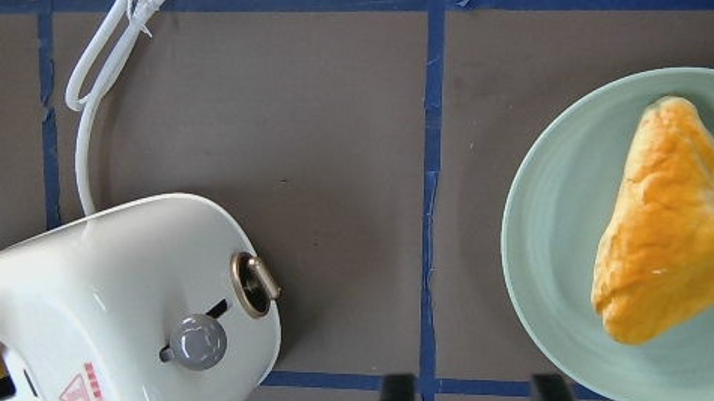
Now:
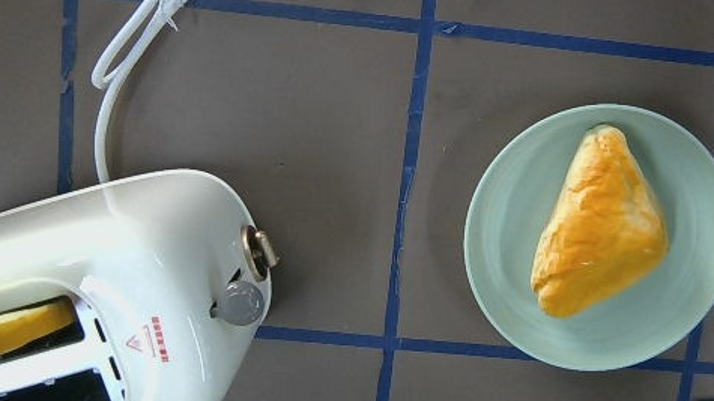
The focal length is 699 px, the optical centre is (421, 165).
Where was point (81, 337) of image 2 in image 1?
[13, 391]
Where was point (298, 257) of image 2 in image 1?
[312, 287]
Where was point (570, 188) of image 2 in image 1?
[629, 178]
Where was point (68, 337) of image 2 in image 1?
[2, 392]
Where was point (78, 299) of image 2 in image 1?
[3, 346]
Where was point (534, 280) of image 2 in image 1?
[595, 298]
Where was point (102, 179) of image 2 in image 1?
[88, 212]
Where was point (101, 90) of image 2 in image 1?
[77, 114]
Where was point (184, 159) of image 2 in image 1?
[177, 183]
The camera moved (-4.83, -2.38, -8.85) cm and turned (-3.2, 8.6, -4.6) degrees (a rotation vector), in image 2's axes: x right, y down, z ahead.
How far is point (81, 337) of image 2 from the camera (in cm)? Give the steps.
In image 1: (13, 391)
Lens distortion: small
Without the rotation = (13, 391) rotated by (3.2, -8.6, 4.6) degrees = (-152, 330)
Parallax in x = -152 - 81 = -233 px
Pixels from centre = -152 - 421 = -573 px
Depth = (focal length * move right - pixels from centre * move ahead) / parallax = (699 * (-4.83) - (-573) * (-8.85)) / (-233) = (-3376.17 - 5071.05) / (-233) = -8447.22 / (-233) = 36.3 cm
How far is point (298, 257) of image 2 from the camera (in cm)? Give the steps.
In image 1: (312, 287)
Lens distortion: small
Without the rotation = (312, 287) rotated by (3.2, -8.6, 4.6) degrees = (194, 237)
Parallax in x = 194 - 298 = -104 px
Pixels from centre = 194 - 421 = -227 px
Depth = (focal length * move right - pixels from centre * move ahead) / parallax = (699 * (-4.83) - (-227) * (-8.85)) / (-104) = (-3376.17 - 2008.95) / (-104) = -5385.12 / (-104) = 51.8 cm
